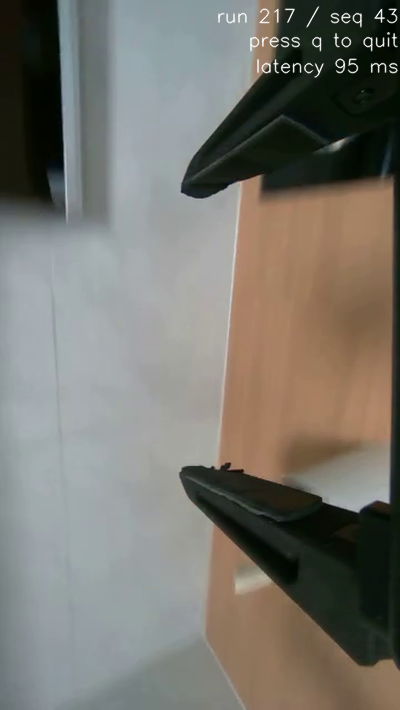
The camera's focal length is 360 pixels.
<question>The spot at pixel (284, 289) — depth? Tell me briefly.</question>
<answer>About 68.8 centimeters from the camera.</answer>
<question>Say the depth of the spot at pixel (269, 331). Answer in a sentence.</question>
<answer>I'd say 73.7 centimeters.</answer>
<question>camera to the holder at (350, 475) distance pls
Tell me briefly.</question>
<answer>46.5 centimeters or so.</answer>
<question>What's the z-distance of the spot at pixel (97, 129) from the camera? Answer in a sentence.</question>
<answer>Its depth is about 62.7 centimeters.</answer>
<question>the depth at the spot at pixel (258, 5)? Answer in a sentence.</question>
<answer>It's roughly 68.8 centimeters from the lens.</answer>
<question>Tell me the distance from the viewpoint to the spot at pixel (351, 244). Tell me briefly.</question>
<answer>Close to 55.9 centimeters.</answer>
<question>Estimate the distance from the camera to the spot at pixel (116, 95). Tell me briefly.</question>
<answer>About 62.8 centimeters.</answer>
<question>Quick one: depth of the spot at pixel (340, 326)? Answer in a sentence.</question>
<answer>I'd say 59.0 centimeters.</answer>
